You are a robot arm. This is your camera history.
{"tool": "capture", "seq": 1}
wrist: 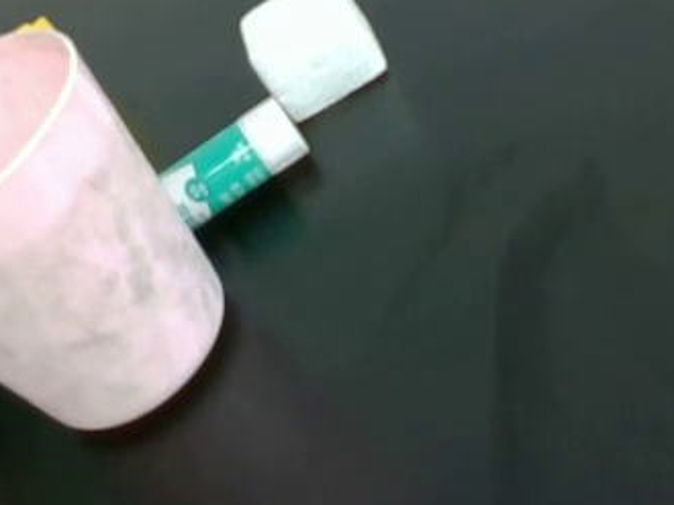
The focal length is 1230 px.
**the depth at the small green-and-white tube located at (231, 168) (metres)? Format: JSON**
{"result_m": 0.325}

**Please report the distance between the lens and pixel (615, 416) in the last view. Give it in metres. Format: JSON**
{"result_m": 0.229}

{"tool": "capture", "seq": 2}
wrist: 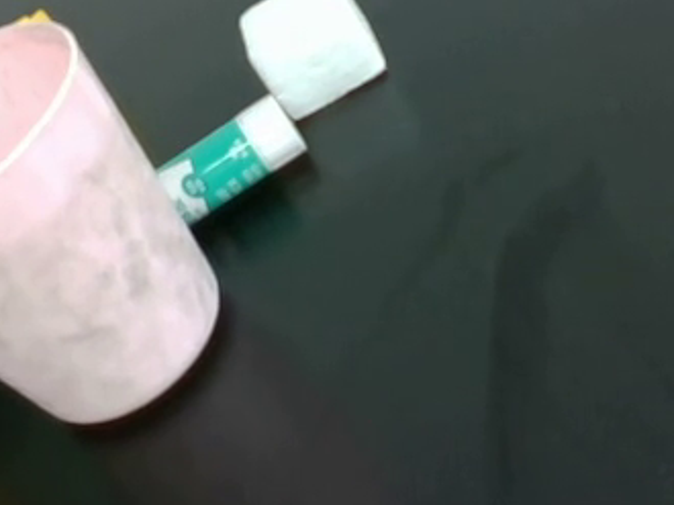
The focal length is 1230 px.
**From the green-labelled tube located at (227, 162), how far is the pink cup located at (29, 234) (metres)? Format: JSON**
{"result_m": 0.086}

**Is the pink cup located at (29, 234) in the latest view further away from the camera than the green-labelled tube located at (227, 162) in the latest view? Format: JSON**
{"result": false}

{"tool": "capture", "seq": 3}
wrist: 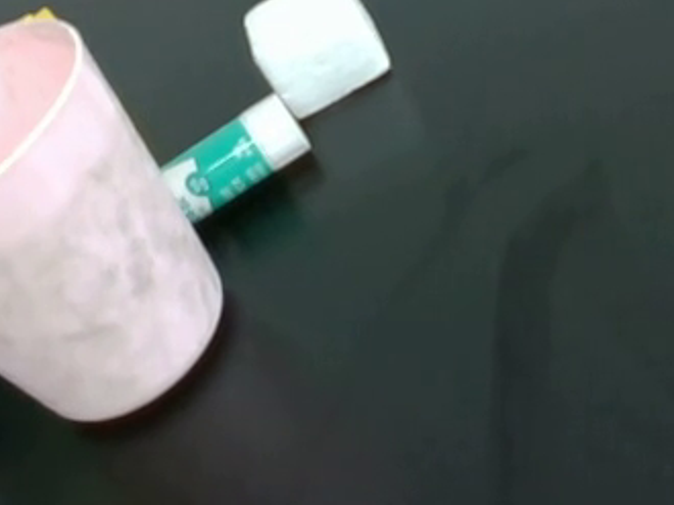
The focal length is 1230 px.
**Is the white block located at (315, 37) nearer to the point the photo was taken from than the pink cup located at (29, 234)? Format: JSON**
{"result": false}

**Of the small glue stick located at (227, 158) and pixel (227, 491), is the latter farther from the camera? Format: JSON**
{"result": false}

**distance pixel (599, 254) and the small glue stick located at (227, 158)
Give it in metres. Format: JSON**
{"result_m": 0.110}

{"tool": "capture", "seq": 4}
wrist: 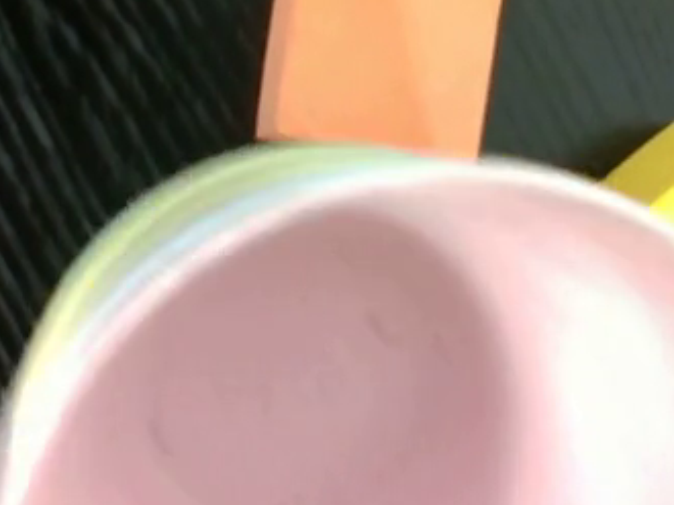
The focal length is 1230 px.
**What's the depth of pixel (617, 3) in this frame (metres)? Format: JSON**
{"result_m": 0.258}

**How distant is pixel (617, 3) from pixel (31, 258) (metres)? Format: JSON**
{"result_m": 0.131}

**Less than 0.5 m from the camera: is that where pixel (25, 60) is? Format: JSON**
{"result": true}

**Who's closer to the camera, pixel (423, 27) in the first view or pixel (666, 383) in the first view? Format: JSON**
{"result": "pixel (666, 383) in the first view"}

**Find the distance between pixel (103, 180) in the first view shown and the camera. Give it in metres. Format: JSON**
{"result_m": 0.259}

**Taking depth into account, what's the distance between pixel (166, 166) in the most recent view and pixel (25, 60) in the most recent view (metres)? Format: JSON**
{"result_m": 0.033}

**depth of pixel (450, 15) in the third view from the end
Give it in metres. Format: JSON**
{"result_m": 0.341}

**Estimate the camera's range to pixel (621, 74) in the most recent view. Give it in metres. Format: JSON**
{"result_m": 0.259}

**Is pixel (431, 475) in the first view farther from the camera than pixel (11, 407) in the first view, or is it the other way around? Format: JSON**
{"result": "pixel (11, 407) in the first view"}

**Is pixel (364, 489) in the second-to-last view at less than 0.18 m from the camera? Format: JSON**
{"result": false}

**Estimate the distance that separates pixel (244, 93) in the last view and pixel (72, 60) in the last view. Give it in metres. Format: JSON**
{"result_m": 0.033}

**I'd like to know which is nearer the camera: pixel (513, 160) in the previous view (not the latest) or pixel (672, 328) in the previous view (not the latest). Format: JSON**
{"result": "pixel (672, 328) in the previous view (not the latest)"}

